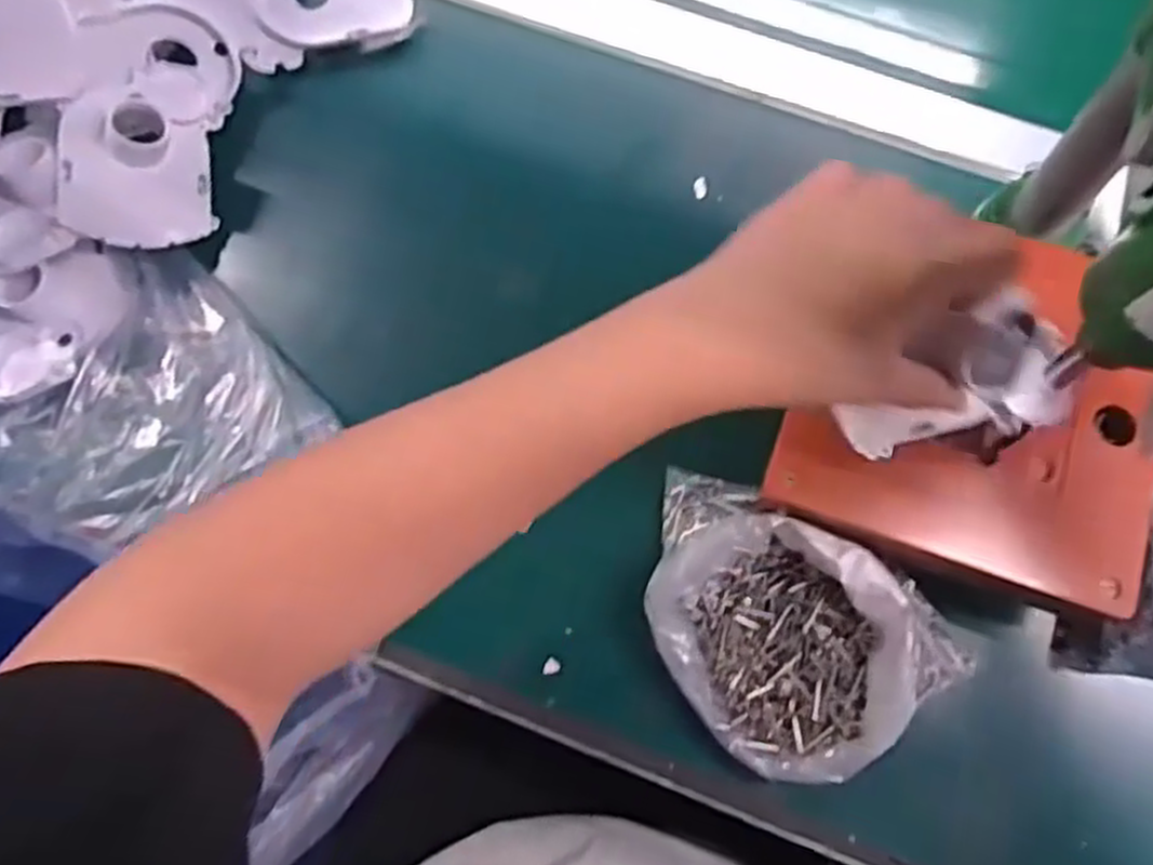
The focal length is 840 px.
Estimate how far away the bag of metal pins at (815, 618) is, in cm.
35.7
